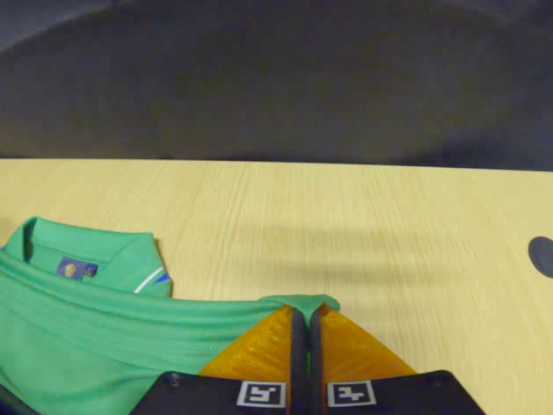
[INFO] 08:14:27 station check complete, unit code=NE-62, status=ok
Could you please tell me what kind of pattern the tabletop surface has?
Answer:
Light wood grain
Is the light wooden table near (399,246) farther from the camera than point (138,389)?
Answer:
yes
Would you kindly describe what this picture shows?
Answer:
A gripper with orange fingers is pinching a green garment with a collar on a light wooden table, with a dark surface behind it.
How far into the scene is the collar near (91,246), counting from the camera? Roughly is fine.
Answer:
Roughly 182 millimeters from the viewpoint.
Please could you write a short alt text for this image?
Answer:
A robotic gripper grasps a green shirt on a wooden table.
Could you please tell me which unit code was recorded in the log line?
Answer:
The recorded unit code is NE-62.
